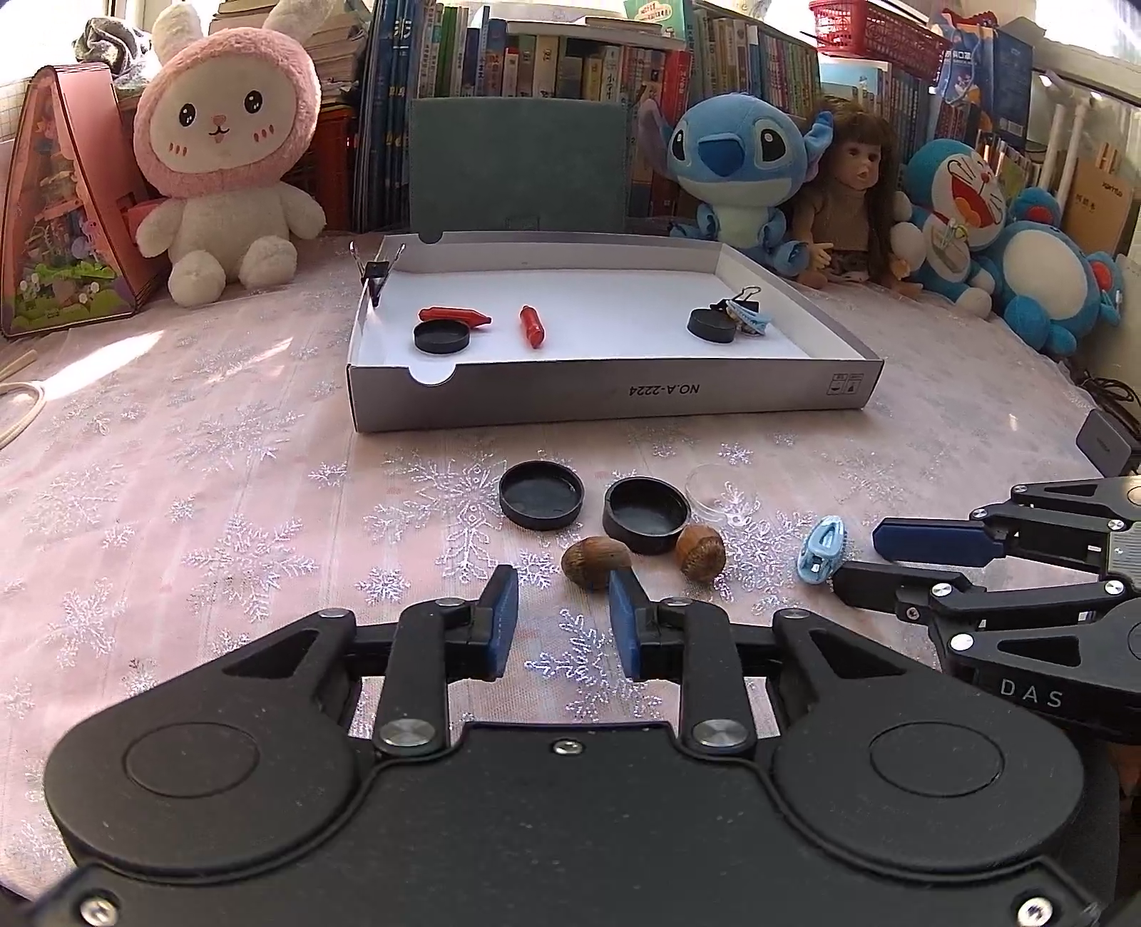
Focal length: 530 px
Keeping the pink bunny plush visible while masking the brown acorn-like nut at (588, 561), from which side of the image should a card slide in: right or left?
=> right
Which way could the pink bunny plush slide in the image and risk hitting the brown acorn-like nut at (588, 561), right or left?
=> right
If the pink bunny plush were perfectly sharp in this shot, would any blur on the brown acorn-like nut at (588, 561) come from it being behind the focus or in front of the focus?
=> in front of the focus
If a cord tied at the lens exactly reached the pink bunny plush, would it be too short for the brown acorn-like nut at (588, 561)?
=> no
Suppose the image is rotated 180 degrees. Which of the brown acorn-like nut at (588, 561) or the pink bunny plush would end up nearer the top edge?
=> the brown acorn-like nut
